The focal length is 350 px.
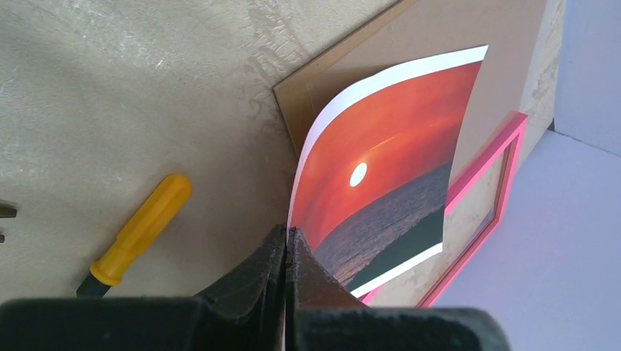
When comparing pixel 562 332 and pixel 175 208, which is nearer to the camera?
pixel 175 208

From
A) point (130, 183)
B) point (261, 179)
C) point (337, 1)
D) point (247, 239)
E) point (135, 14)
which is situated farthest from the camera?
point (247, 239)

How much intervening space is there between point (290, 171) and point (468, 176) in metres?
0.352

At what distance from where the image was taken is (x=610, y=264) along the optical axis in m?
0.678

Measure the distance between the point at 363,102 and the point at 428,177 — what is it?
19.0cm

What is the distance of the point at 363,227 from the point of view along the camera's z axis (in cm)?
38.1

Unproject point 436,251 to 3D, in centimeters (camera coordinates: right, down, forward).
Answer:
(19.4, 11.7, 53.2)

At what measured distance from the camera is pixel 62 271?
18.8 cm

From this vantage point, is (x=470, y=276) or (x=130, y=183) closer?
(x=130, y=183)

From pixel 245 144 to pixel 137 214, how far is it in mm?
79

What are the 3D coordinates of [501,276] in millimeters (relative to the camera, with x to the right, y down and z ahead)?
(422, 223, 762)

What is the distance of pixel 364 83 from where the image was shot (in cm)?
27.2

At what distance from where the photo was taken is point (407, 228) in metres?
0.450

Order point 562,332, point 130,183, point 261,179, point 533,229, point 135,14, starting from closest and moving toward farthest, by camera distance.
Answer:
point 135,14, point 130,183, point 261,179, point 562,332, point 533,229

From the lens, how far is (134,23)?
0.513 ft

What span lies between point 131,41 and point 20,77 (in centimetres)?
4.7

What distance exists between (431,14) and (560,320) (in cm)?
69.6

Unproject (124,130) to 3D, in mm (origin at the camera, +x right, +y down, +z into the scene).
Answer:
(-96, -23, 175)

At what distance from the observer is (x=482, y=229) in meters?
0.775

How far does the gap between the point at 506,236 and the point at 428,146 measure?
53.3cm

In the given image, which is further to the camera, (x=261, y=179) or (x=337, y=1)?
(x=261, y=179)

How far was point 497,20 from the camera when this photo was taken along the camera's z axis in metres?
0.376

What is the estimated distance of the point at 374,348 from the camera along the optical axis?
1.20 inches
